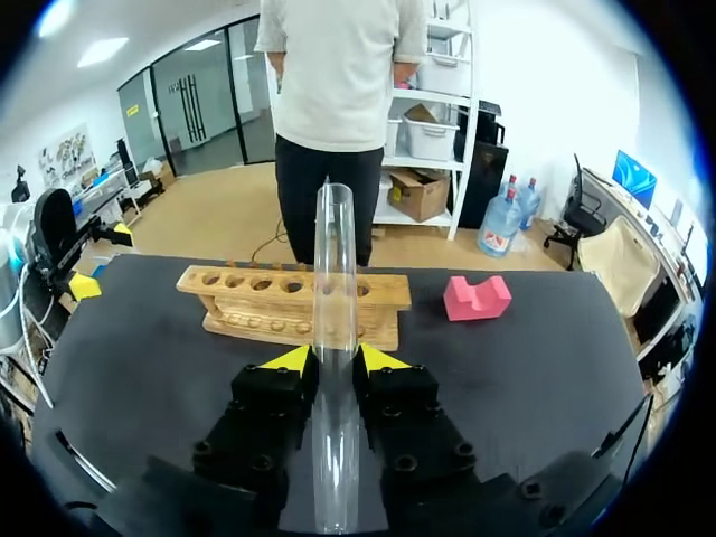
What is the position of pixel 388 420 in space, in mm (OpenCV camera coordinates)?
(14, 50, 61)

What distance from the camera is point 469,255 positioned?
144.8 centimetres

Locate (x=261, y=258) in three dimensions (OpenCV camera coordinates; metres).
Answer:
(-0.553, -0.013, 1.537)

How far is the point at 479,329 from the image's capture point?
0.252m

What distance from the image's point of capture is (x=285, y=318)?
26.0cm

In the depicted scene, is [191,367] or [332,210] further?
[191,367]

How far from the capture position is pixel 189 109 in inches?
97.13

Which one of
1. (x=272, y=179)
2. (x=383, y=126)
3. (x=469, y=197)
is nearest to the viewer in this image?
(x=383, y=126)

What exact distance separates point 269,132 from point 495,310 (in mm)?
3393

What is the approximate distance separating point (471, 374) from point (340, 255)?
212mm

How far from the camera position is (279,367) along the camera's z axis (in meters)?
0.085

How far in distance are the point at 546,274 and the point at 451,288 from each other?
243 millimetres

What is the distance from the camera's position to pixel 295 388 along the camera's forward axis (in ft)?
0.233

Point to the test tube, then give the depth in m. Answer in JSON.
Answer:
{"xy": [333, 291], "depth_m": 0.112}

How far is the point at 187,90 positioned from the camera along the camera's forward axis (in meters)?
2.244

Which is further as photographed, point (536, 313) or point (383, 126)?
point (383, 126)

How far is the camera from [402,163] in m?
1.256

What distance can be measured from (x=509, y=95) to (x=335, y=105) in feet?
5.637
